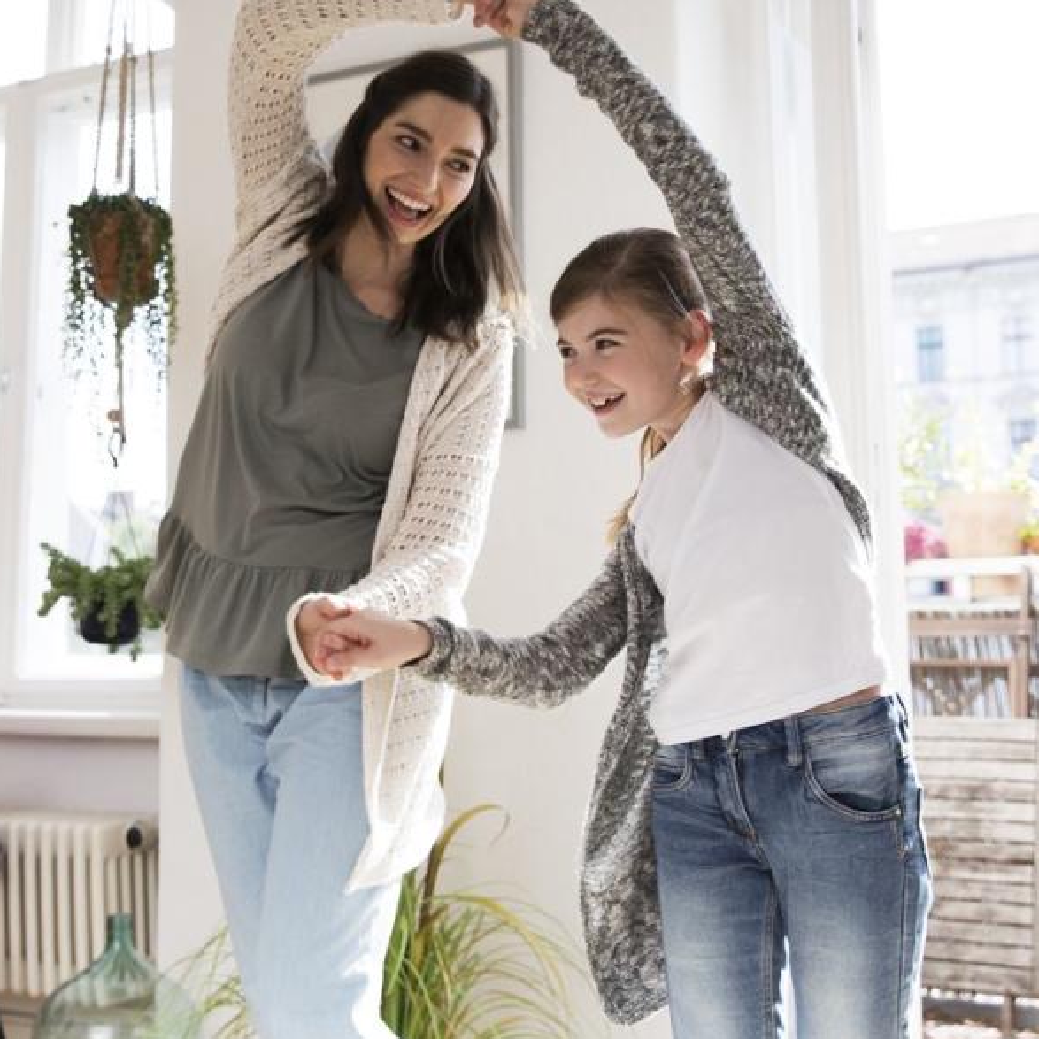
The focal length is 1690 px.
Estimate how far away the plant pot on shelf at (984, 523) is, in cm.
535.9
